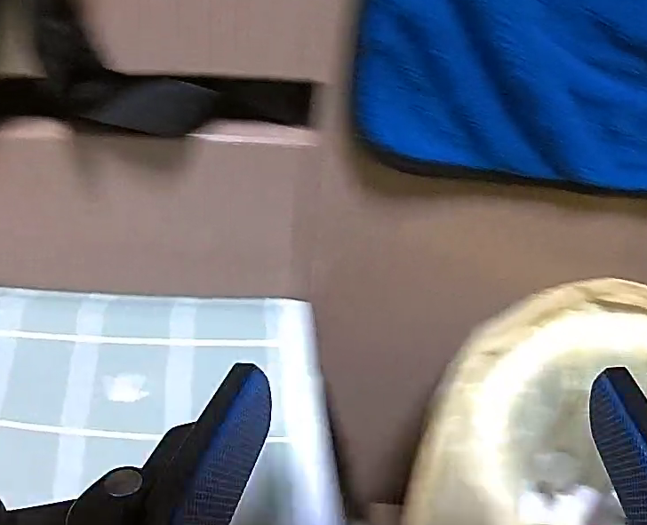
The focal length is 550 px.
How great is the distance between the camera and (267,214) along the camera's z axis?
268 mm

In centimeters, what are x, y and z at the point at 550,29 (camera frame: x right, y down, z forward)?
(9.4, -10.0, 20.3)

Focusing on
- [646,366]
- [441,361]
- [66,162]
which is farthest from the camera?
[441,361]

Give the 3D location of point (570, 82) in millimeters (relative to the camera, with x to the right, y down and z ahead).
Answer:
(111, -83, 221)

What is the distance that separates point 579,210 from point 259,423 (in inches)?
9.64

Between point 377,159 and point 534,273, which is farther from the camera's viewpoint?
point 534,273

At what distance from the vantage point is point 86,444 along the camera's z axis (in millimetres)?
221

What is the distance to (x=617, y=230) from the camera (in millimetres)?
301

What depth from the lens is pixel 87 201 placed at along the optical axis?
0.826 feet

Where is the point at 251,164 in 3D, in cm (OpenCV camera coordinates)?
(-3.4, -4.5, 25.0)

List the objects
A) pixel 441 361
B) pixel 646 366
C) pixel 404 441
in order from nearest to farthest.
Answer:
pixel 646 366, pixel 441 361, pixel 404 441

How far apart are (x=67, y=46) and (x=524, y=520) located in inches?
10.46

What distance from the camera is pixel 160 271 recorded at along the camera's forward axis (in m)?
0.284

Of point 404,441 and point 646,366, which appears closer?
point 646,366

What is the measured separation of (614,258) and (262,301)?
0.731 feet

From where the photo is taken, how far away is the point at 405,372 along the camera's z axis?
1.192 feet

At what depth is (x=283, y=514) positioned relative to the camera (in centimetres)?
21.0

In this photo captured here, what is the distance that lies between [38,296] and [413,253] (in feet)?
0.690

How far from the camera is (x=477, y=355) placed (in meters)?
0.267

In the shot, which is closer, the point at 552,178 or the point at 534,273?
the point at 552,178

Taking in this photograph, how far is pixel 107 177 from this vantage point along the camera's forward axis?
24.5cm

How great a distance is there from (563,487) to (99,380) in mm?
321

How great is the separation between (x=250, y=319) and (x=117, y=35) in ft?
0.502
